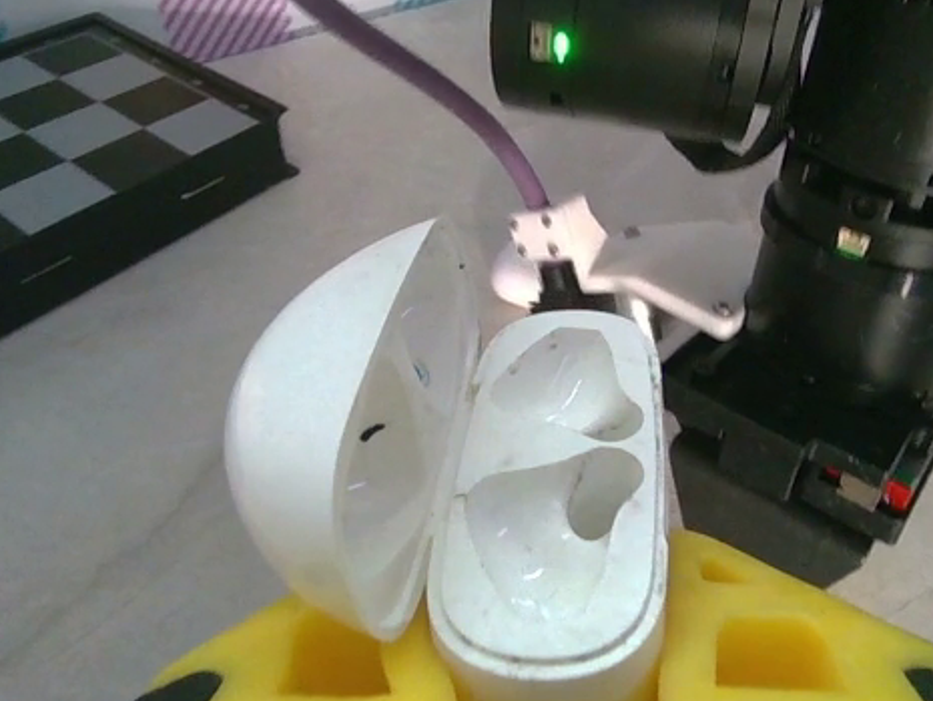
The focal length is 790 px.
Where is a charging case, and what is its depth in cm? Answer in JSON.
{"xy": [402, 464], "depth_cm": 7.0}
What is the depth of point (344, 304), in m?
0.070
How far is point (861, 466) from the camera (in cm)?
18.0
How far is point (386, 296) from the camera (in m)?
0.071
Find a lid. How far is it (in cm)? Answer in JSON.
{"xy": [350, 400], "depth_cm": 6.1}
